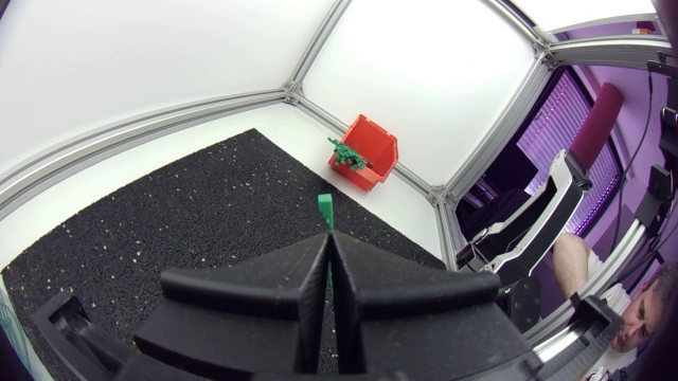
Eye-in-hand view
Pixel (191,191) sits 31.4 centimetres from the camera.
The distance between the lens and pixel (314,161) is 61.3 centimetres.
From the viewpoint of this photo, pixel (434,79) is 72.8 centimetres away.
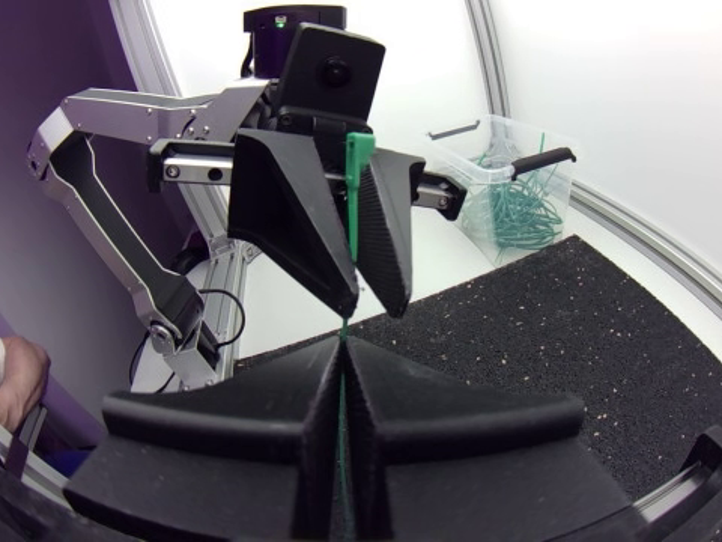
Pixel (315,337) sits 49.8 centimetres from the camera.
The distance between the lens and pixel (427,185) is 18.4 centimetres.
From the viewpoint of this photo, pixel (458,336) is 41.7 centimetres away.
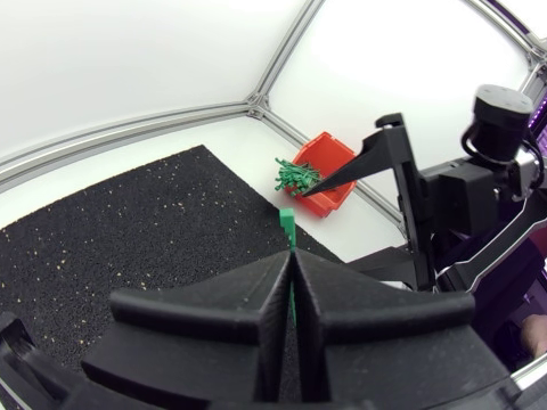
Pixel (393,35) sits 58.8 centimetres from the camera.
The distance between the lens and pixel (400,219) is 77.6 centimetres.
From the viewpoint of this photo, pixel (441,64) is 55.8 centimetres away.
